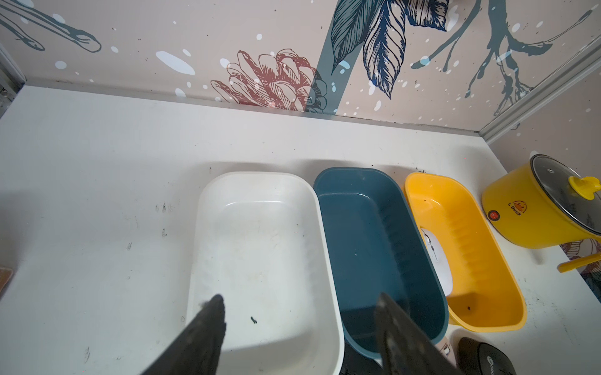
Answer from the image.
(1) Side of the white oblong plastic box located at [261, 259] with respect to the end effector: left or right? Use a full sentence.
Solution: To center on the white oblong plastic box, the arm must translate left.
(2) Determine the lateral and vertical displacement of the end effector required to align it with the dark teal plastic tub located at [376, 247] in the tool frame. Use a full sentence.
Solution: To line the gripper up with the dark teal plastic tub located at [376, 247] in its own frame, it should move 5.4in right and 6.9in down.
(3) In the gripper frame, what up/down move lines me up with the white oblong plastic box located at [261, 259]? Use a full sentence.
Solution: In the tool frame, the vertical correction needed to align with the white oblong plastic box located at [261, 259] is 5.8in down.
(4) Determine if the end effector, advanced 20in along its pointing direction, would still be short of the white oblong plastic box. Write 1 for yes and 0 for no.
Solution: 0
